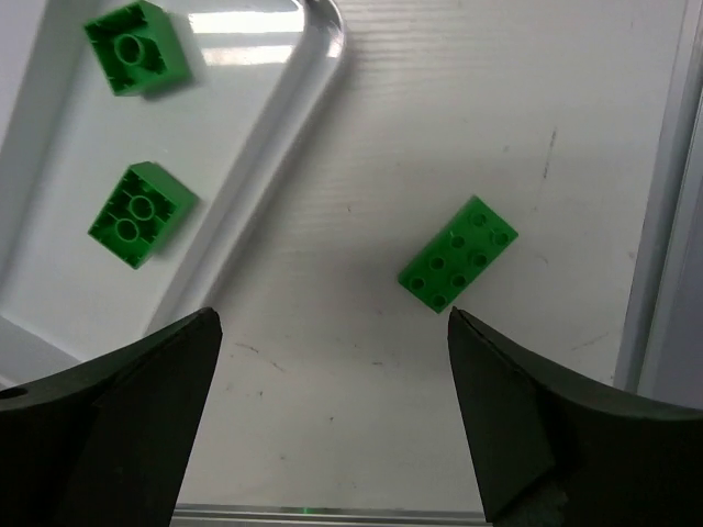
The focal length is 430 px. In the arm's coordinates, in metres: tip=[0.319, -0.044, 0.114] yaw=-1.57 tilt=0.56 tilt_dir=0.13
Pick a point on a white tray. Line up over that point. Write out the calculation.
White tray: at (265, 57)
Going straight down, the gripper lands at: (355, 240)
Offset right in the image ≈ -0.045 m
Offset up in the image ≈ 0.093 m
Image right, in the arm's axes = (cos(yaw), sin(yaw)) = (cos(-1.57), sin(-1.57)) = (0.001, -1.000)
Image up, in the arm's axes = (-sin(yaw), cos(yaw)) = (1.000, 0.001)
Move = offset right × image right + offset up × image up = -0.045 × (0.001, -1.000) + 0.093 × (1.000, 0.001) = (0.093, 0.045) m
Target = tip + move = (0.319, -0.044) + (0.093, 0.045) = (0.412, 0.001) m
Distance to move = √(0.093² + 0.045²) = 0.103 m
Lined up to begin with (within 0.02 m)? 0.103 ≥ 0.02, so no
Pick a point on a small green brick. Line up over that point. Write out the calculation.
Small green brick: at (477, 235)
Going straight down, the gripper lands at: (355, 240)
Offset right in the image ≈ 0.066 m
Offset up in the image ≈ 0.007 m
Image right, in the arm's axes = (cos(yaw), sin(yaw)) = (cos(-1.57), sin(-1.57)) = (0.001, -1.000)
Image up, in the arm's axes = (-sin(yaw), cos(yaw)) = (1.000, 0.001)
Move = offset right × image right + offset up × image up = 0.066 × (0.001, -1.000) + 0.007 × (1.000, 0.001) = (0.007, -0.066) m
Target = tip + move = (0.319, -0.044) + (0.007, -0.066) = (0.326, -0.110) m
Distance to move = √(0.007² + (-0.066)²) = 0.066 m
Lined up to begin with (within 0.02 m)? 0.066 ≥ 0.02, so no
